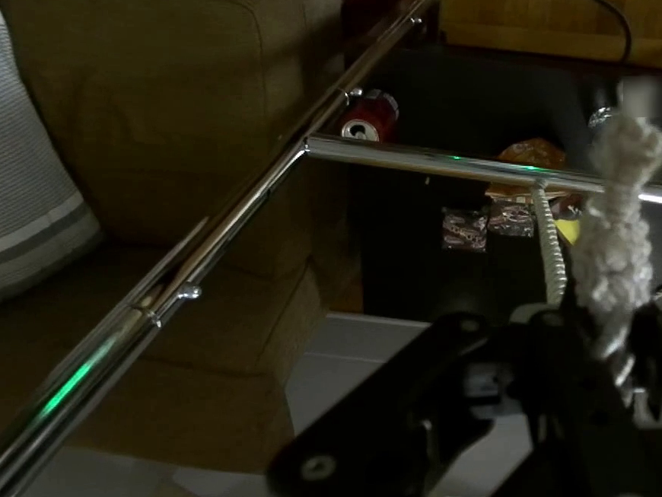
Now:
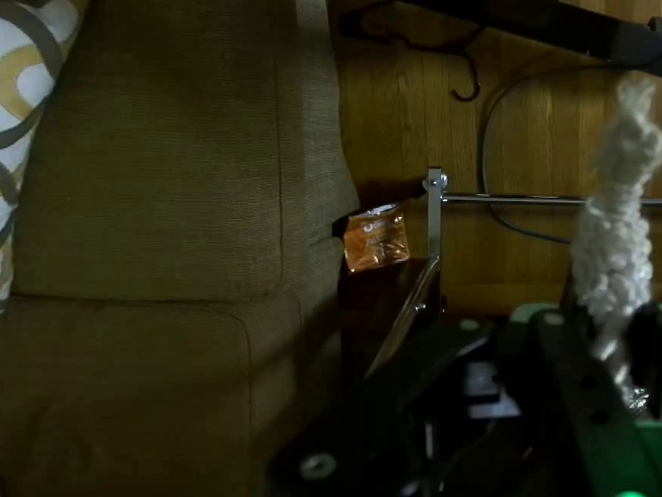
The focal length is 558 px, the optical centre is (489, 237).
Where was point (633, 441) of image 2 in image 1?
on the gripper
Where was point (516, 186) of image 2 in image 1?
out of view
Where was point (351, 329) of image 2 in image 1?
[353, 53]
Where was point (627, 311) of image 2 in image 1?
on the gripper
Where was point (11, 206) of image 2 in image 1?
out of view
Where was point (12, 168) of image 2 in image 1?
out of view
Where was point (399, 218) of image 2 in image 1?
out of view
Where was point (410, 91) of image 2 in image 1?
out of view
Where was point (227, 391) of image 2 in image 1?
[242, 78]
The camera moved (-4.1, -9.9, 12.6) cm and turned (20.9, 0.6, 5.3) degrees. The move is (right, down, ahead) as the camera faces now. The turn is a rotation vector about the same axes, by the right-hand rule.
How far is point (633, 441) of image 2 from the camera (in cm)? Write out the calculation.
In image 1: it moves with the camera, so can't triangulate
Depth by eye ≈ 8.3 cm
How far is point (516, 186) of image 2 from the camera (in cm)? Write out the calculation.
In image 1: out of view, so can't triangulate
Depth by eye ≈ 116.4 cm
